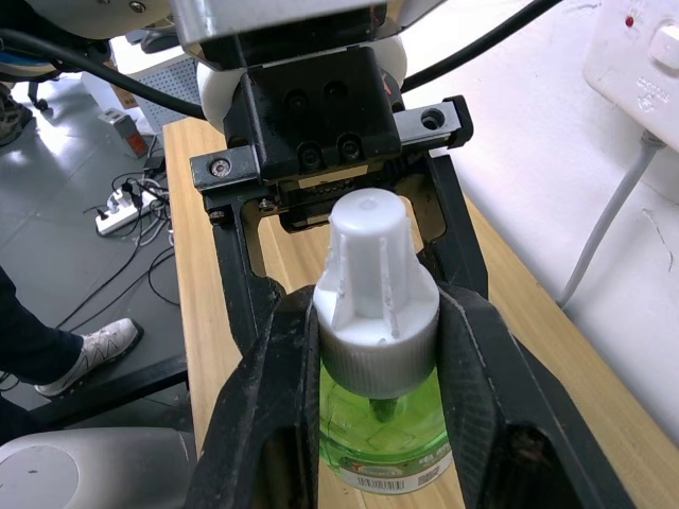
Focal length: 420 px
Roughly how long would you say the white cap is?
Answer: 4 centimeters
Tell me the distance between the bottle at (385, 444) and the white cap at (376, 297).
Answer: 4 centimeters
Test: the white cap width greater than 4.2 centimeters? True or false?
Answer: false
What is the distance between the camera and the bottle?
Answer: 10 centimeters
Please report the distance between the lens and the white cap.
Answer: 8 centimeters
